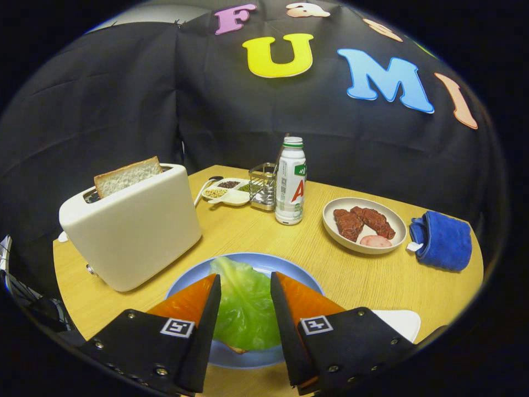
If the white bottle near x=291, y=180 slides left in the image, does the sideways gap between it and the toaster get smaller?
a. no
b. yes
b. yes
After a horizontal flip of the image, would the white bottle near x=291, y=180 sit on the left side of the toaster?
a. yes
b. no
a. yes
Switching sharp focus from the white bottle near x=291, y=180 to the toaster, should the focus distance move farther or nearer?
a. farther
b. nearer
b. nearer
